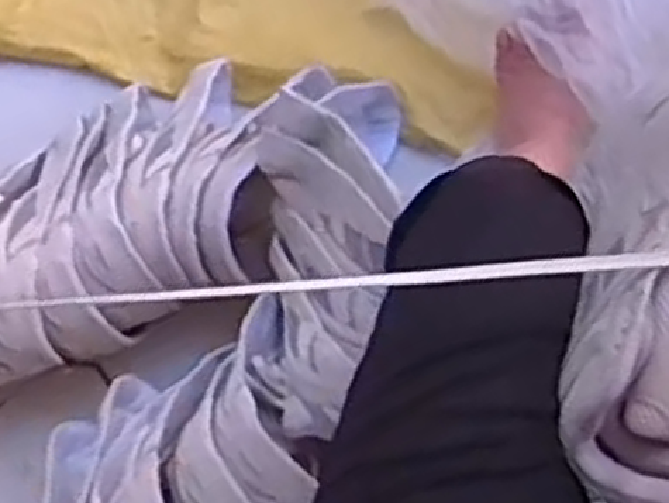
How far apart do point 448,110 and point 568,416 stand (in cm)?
52.3

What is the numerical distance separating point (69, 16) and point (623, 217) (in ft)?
2.20

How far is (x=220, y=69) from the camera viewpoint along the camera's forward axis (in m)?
1.01

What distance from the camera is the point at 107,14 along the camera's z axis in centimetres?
109.5

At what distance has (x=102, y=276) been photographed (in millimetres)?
886

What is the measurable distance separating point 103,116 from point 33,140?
80 millimetres

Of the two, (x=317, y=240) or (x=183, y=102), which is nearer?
(x=317, y=240)

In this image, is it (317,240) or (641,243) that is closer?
(641,243)

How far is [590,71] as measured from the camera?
3.075ft

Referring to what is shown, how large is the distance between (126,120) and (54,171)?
0.07 m

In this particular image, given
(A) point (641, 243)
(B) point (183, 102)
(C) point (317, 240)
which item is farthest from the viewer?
(B) point (183, 102)

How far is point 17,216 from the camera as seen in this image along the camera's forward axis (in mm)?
928

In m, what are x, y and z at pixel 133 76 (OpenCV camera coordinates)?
(-0.190, -0.164, 1.087)

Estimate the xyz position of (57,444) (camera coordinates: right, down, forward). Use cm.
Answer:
(-23.3, 16.3, 94.4)

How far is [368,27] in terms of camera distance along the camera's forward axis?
41.04 inches

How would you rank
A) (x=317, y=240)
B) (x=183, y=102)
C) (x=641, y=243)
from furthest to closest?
(x=183, y=102), (x=317, y=240), (x=641, y=243)

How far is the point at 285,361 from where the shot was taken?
882 millimetres

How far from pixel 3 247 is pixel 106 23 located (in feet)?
0.94

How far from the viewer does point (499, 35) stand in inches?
38.30

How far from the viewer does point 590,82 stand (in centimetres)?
93.7

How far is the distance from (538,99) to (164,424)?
412mm

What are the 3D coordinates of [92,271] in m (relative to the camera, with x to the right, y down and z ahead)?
(-0.188, 0.016, 0.884)
